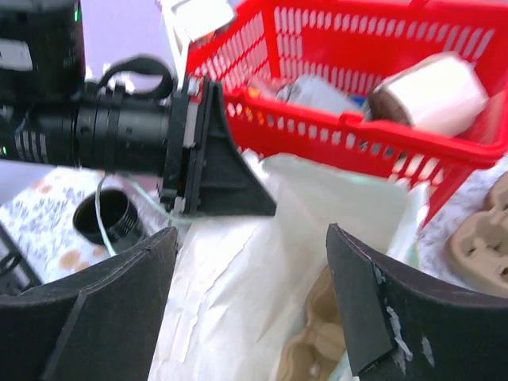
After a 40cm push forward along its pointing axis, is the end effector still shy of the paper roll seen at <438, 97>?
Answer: No.
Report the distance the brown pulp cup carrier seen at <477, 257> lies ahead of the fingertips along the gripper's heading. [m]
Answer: 0.134m.
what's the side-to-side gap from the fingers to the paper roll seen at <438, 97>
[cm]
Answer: Right 24.3cm.
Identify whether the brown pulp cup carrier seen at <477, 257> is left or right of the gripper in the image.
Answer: Right.
